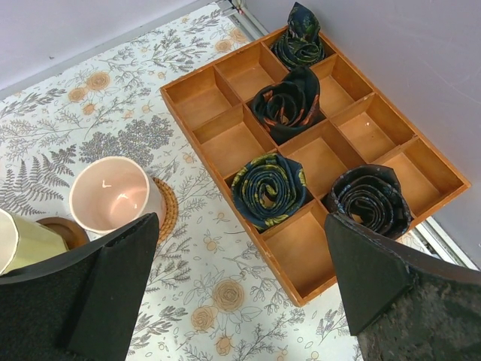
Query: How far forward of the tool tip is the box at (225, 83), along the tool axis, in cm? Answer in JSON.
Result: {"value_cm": 30.6}
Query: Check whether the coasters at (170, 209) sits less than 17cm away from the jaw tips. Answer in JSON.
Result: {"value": false}
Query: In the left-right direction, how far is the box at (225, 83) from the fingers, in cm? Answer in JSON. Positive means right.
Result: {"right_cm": -2.6}
